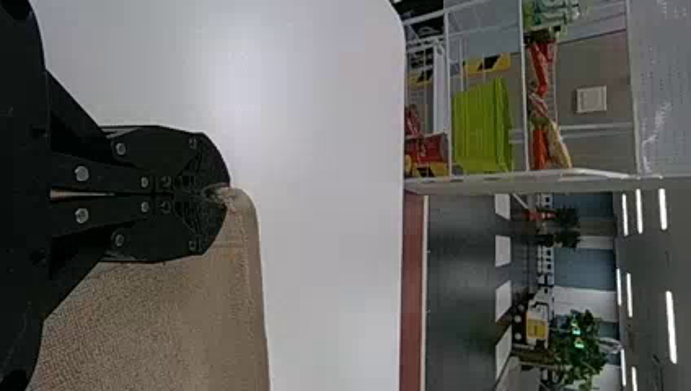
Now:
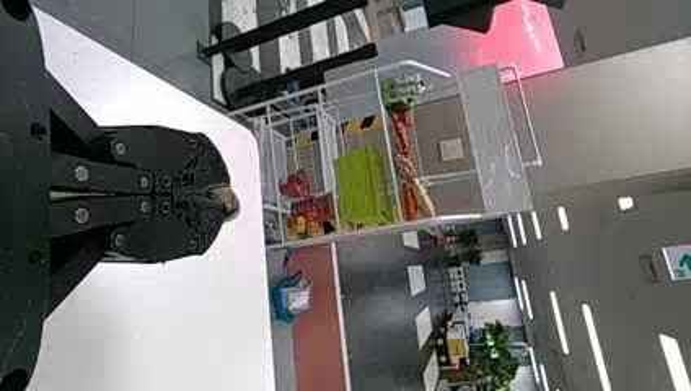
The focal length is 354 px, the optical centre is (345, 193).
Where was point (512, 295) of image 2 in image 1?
[610, 287]
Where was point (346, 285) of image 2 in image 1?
[433, 241]
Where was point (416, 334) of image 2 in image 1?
[494, 306]
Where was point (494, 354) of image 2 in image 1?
[579, 344]
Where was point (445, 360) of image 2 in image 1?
[520, 339]
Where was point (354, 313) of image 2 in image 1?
[437, 270]
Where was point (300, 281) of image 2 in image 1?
hidden
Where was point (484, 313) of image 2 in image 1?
[571, 300]
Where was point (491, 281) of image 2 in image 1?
[586, 267]
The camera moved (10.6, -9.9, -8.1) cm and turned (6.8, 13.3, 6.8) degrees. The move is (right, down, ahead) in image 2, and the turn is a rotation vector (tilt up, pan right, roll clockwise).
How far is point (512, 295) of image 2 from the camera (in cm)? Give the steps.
In image 1: (610, 287)
Lens distortion: small
With the camera's turn undone = (610, 287) rotated by (-6.8, -13.3, -6.8) degrees = (515, 293)
Disparity in x = 515 - 512 = 3 px, too small to triangulate
Depth ~ 1187.5 cm
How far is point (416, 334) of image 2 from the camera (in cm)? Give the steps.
In image 1: (494, 306)
Lens distortion: small
With the camera's turn undone = (494, 306) rotated by (-6.8, -13.3, -6.8) degrees = (423, 331)
Disparity in x = 423 - 416 = 7 px, too small to triangulate
Depth ~ 606.8 cm
